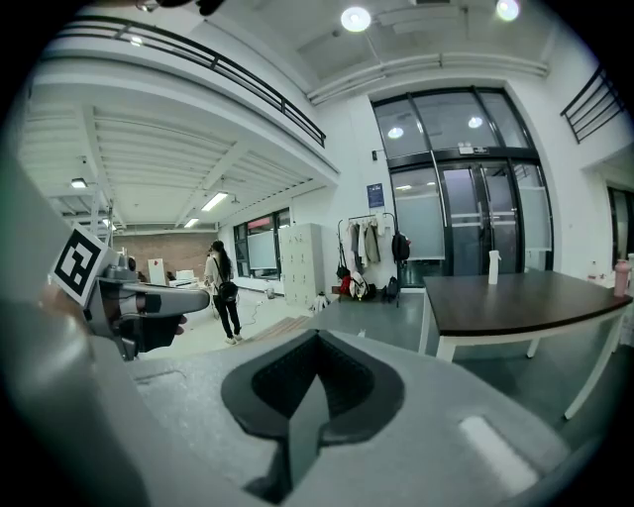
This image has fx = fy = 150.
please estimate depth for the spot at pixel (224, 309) 2.03m
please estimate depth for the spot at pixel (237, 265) 5.66m
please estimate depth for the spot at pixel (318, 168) 2.37m
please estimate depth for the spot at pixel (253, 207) 4.28m
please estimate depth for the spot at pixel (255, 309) 3.29m
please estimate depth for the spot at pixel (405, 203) 2.63m
